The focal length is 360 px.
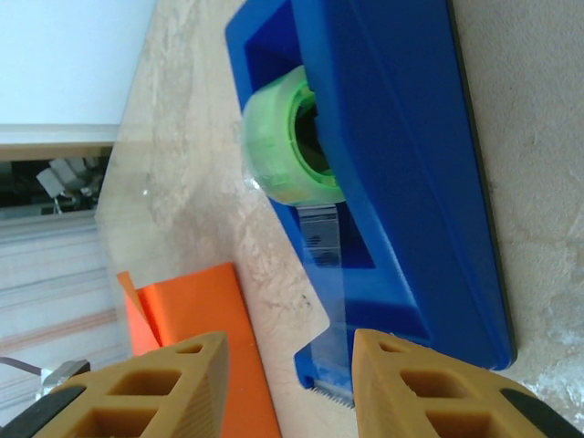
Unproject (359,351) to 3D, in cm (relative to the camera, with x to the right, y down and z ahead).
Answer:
(1.7, 3.2, 8.6)

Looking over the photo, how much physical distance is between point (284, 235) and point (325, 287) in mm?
110

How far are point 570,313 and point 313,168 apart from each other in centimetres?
10.0

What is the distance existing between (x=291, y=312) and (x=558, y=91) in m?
0.196

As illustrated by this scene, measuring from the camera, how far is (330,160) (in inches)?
4.21

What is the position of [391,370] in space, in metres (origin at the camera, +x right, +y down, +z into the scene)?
(0.020, 0.030, 0.071)

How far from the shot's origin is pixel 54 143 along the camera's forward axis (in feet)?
2.214

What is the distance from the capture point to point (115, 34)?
0.462 meters

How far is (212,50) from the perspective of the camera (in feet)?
0.948

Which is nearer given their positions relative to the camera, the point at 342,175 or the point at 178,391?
the point at 178,391

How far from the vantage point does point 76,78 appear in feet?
1.698

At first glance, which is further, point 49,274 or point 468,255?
point 49,274

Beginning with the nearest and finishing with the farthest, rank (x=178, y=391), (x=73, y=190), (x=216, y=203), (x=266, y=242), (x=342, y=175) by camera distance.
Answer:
(x=178, y=391) < (x=342, y=175) < (x=266, y=242) < (x=216, y=203) < (x=73, y=190)

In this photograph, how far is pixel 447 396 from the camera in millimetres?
71

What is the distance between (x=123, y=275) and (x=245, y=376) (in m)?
0.125

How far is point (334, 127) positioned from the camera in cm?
10.1

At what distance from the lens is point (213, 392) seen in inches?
3.08
